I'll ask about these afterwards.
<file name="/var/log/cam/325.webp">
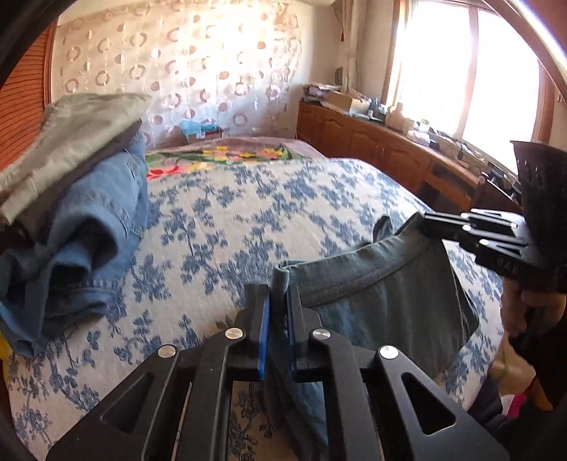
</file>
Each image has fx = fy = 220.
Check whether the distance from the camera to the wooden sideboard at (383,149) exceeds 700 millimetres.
yes
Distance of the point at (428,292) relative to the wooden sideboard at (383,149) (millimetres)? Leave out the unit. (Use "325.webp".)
1502
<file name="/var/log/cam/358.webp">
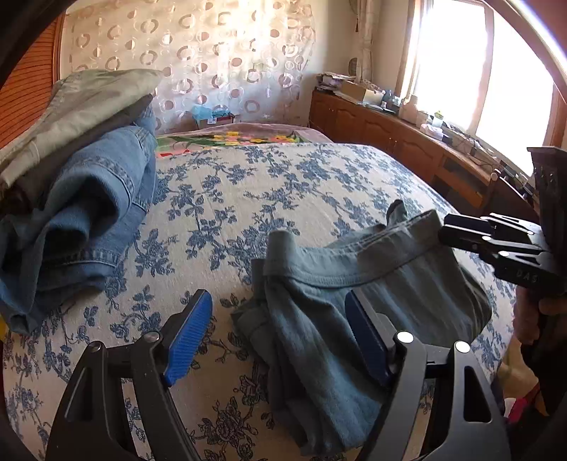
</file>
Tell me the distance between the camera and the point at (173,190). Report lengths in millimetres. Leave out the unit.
248
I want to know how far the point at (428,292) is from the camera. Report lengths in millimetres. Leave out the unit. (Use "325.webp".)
153
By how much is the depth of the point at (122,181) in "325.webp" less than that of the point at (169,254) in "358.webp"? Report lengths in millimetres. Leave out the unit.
44
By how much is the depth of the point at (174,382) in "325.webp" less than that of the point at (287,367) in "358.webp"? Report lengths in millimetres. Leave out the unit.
54
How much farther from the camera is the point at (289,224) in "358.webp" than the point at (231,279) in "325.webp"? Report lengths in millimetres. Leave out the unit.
31
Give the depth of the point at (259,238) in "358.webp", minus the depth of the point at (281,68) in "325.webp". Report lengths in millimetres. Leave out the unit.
-1444
